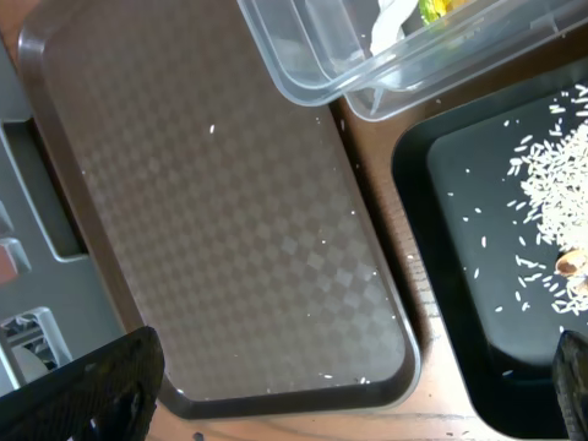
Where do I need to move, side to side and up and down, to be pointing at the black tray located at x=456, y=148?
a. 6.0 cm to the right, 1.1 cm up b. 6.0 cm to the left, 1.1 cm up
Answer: a. 6.0 cm to the right, 1.1 cm up
